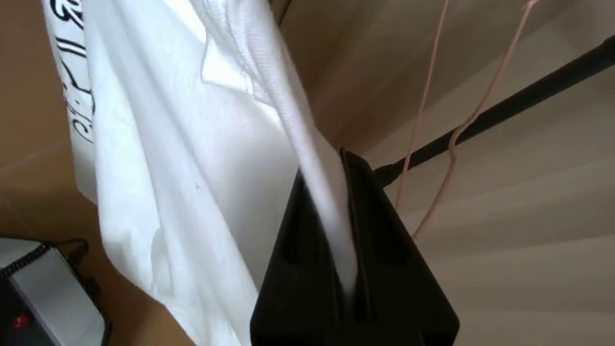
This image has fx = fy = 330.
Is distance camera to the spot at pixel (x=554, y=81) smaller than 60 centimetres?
yes
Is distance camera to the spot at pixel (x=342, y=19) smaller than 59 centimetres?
no
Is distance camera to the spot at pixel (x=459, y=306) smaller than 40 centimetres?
no
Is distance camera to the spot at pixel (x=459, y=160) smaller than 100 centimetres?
yes
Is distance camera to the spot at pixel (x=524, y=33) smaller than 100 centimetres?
yes
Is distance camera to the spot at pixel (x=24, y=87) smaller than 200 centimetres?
yes
